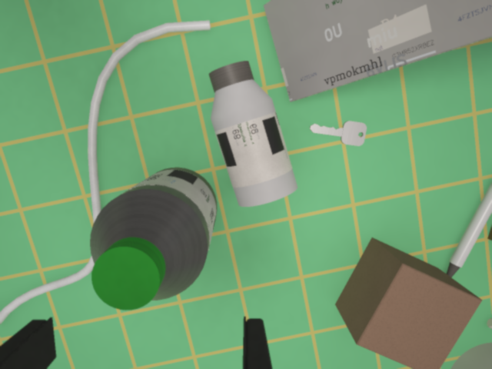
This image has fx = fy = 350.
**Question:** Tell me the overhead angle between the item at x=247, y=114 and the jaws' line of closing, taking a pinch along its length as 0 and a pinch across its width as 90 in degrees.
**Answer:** 73

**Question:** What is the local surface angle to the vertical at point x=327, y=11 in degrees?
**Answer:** 38

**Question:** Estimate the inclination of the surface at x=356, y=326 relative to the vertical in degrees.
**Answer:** 0

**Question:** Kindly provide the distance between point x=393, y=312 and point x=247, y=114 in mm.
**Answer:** 170

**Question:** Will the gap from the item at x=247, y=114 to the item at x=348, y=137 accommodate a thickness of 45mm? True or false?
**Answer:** False.

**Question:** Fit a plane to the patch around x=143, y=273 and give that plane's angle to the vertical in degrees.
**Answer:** 90

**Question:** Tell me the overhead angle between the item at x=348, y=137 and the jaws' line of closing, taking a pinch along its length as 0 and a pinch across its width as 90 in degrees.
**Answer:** 8

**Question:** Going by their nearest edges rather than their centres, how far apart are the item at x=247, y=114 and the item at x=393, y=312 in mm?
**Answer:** 83

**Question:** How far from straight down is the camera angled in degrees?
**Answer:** 10

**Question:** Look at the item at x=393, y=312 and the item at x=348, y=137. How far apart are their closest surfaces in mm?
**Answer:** 78

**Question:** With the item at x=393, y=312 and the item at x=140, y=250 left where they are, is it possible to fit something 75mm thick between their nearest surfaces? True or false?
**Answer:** True.

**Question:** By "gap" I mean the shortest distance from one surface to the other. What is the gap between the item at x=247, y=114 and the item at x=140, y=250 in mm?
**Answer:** 17

